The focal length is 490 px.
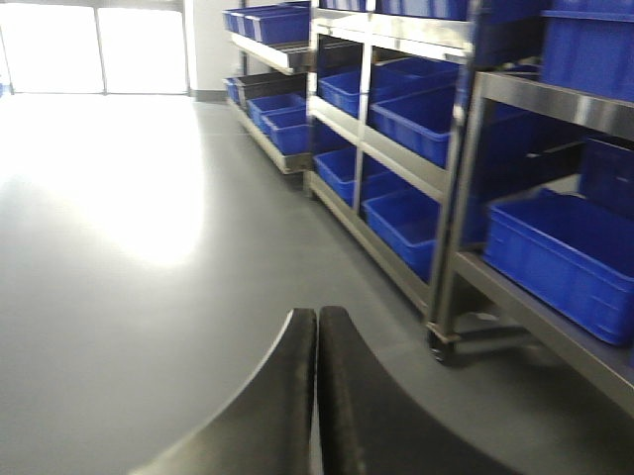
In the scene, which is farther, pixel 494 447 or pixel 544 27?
pixel 544 27

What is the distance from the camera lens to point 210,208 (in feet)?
8.405

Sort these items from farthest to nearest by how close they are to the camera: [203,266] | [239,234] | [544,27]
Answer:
[239,234]
[203,266]
[544,27]

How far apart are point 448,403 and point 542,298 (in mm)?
406

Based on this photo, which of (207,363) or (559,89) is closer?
(559,89)

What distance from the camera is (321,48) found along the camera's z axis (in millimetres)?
2455

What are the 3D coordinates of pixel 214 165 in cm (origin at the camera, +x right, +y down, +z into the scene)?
(-66.2, -36.2, 319.2)

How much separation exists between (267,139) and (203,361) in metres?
1.808

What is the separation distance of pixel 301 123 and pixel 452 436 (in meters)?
3.030

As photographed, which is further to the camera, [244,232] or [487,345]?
[244,232]

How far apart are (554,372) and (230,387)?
96.5cm

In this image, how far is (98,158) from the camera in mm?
3232

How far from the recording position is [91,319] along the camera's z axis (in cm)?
166.7

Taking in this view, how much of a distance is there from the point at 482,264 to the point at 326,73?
1510mm

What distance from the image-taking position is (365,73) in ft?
6.236

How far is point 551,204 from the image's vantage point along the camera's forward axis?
1.343m

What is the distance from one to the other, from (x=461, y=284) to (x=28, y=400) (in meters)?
1.247

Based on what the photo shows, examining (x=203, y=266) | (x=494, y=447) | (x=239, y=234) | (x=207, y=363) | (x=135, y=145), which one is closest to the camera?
(x=494, y=447)

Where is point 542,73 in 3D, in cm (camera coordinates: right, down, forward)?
(55.6, -36.5, 122.2)

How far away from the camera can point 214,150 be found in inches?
137.02

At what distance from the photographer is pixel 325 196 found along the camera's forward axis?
2.495 meters

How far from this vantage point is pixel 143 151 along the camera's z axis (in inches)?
133.89

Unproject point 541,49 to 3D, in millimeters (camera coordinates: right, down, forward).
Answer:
(613, -470, 1355)
